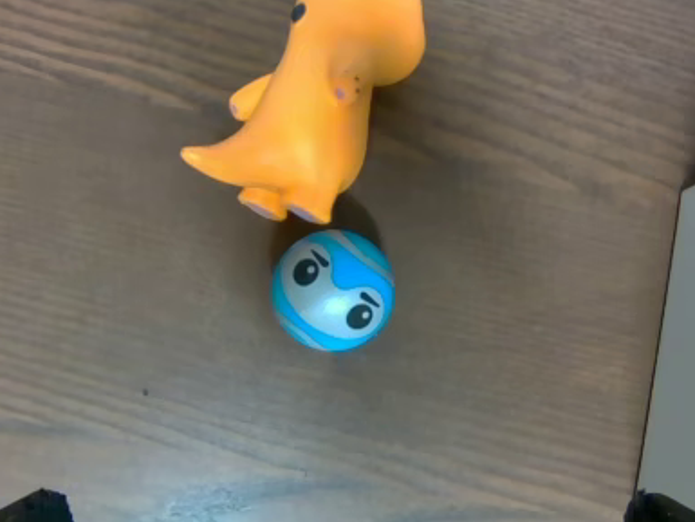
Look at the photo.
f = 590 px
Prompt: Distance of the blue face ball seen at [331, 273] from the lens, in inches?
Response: Estimated at 10 inches.

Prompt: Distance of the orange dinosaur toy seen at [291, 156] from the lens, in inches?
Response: Estimated at 10 inches.

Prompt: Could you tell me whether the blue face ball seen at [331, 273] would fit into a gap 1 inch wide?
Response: No

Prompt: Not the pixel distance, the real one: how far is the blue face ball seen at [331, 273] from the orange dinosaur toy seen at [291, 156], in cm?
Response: Best guess: 6 centimeters.

